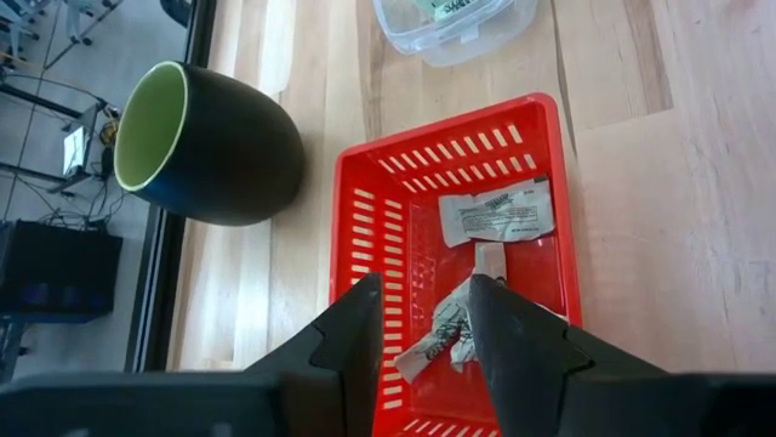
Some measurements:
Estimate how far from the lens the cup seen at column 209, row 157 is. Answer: 23.2 centimeters
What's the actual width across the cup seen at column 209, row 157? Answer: 12.5 centimeters
